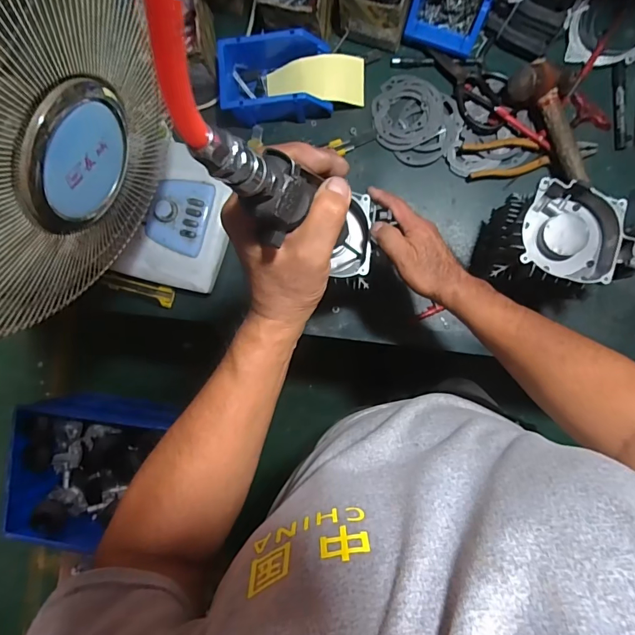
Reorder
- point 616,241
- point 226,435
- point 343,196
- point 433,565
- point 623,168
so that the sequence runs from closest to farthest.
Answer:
point 433,565
point 343,196
point 226,435
point 616,241
point 623,168

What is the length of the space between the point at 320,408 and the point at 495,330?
108.6 centimetres

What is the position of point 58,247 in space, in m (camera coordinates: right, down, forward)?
(-0.243, -0.066, 0.382)

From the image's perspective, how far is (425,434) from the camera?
1.112ft

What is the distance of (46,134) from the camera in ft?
1.007

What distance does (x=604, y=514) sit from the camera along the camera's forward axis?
0.195 meters

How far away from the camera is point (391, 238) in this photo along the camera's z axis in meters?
0.468

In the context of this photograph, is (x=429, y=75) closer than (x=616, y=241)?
No

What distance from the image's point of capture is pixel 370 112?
716 mm

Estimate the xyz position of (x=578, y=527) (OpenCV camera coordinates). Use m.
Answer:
(0.121, 0.097, 0.189)

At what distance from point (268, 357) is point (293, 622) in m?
0.171

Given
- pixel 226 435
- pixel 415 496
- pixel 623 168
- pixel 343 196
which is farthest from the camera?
pixel 623 168

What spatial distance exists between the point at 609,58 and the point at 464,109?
247mm

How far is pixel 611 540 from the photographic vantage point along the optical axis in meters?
0.180

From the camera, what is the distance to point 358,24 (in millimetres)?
673

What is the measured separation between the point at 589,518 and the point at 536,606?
0.056m

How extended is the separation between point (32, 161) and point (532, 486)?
403mm

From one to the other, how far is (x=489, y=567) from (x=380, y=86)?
0.744 metres

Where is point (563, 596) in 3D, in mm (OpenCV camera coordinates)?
(97, 110, 161)

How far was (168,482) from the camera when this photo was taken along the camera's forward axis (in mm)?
304

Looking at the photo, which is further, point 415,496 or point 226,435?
point 226,435

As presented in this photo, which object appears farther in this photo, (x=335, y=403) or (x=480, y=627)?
(x=335, y=403)

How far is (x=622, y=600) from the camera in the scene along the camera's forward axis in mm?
156
